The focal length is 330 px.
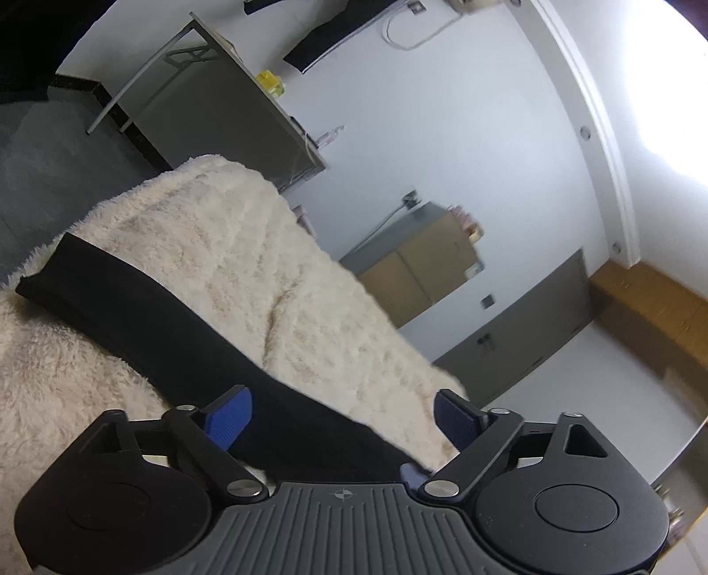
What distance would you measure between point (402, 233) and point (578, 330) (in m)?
2.008

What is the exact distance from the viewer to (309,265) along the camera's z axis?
0.778m

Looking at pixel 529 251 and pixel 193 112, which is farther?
pixel 529 251

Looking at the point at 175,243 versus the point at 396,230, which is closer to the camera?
the point at 175,243

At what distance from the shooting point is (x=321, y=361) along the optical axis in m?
0.509

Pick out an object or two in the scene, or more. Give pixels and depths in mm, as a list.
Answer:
- black garment [146, 319]: 216 mm

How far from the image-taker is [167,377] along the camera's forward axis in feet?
0.684

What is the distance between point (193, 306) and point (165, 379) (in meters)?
0.110

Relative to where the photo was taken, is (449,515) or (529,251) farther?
(529,251)

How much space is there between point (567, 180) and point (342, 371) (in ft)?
7.454

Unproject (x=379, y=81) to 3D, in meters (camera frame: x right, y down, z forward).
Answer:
(0.208, -1.258, 1.447)

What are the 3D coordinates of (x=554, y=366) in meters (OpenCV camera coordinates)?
(1.808, 0.421, 2.380)

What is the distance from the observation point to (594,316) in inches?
92.53

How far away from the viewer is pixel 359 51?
4.432ft

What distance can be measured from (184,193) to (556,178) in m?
2.319

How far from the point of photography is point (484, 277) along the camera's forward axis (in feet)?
6.804

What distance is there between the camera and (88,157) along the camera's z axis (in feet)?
3.289

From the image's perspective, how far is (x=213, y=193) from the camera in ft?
1.535
